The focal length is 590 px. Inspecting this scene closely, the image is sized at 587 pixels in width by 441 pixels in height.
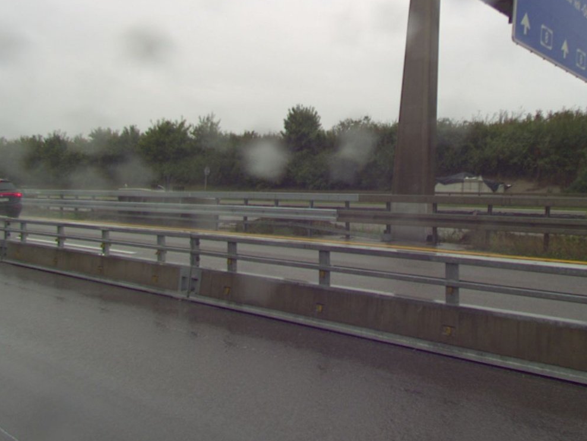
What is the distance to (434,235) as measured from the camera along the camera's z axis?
45.2 feet

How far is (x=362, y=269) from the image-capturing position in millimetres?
9830

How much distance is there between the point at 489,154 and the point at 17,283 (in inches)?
1415

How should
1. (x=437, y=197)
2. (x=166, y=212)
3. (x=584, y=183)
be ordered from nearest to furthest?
1. (x=437, y=197)
2. (x=166, y=212)
3. (x=584, y=183)

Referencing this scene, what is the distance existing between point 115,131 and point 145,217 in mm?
56630

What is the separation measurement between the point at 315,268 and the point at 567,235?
5550 mm

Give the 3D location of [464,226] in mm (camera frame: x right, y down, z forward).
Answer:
(3776, 125, 12913)

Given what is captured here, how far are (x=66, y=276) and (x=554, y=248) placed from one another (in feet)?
29.9

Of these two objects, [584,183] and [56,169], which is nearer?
[584,183]

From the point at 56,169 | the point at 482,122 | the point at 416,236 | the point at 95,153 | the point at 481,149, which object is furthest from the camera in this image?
the point at 56,169

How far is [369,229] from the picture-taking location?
16.7 m

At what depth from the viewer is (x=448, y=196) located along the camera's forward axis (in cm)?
1343

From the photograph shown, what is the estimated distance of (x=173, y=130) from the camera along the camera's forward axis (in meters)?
65.6

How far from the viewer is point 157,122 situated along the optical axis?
212 feet

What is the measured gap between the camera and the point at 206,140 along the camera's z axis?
60941mm

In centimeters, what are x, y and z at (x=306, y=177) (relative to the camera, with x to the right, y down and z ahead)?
(109, -356, 4932)

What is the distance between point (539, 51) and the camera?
18.9 meters

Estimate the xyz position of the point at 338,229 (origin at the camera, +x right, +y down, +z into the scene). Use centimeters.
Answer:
(133, 24, 1723)

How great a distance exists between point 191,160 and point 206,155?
3.12 metres

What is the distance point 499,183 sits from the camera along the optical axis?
1481 inches

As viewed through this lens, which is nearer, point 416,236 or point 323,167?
point 416,236

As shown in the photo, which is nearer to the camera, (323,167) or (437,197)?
(437,197)

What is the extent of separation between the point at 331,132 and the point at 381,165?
8.30m
